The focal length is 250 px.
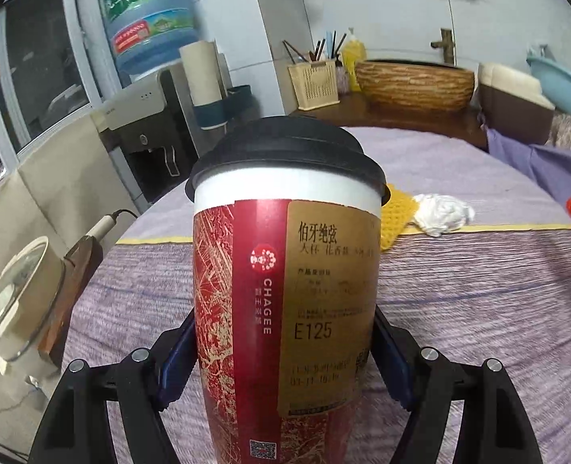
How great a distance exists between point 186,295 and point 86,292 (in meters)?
0.187

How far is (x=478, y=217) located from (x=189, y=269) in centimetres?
36.0

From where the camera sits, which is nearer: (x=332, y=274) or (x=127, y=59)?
(x=332, y=274)

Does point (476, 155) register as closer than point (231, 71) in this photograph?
Yes

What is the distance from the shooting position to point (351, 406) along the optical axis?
0.082 metres

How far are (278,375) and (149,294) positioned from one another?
0.774ft

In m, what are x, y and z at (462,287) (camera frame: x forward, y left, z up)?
(0.182, -0.165, -0.050)

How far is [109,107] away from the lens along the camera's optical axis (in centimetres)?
52.9

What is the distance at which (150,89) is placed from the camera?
455 mm

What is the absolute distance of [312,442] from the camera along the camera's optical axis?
2.78 inches

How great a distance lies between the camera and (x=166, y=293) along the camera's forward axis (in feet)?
0.799

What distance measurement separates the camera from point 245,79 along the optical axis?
0.654 metres

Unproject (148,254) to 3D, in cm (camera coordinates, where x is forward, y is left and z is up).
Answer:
(30.0, 18.8, -2.9)

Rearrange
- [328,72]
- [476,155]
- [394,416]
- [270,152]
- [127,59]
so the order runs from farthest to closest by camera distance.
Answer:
[328,72] > [127,59] > [476,155] > [394,416] > [270,152]

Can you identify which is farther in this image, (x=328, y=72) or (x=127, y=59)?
(x=328, y=72)

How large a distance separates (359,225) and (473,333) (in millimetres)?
173

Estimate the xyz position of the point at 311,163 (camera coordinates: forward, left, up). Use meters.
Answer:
(0.069, -0.008, 0.020)

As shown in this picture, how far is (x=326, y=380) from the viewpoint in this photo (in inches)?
2.85

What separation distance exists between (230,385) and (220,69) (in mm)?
630

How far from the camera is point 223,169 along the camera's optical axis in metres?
0.074

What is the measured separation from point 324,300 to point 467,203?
306mm

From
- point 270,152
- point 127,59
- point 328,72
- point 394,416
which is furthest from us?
point 328,72

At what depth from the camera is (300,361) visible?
6.9 centimetres
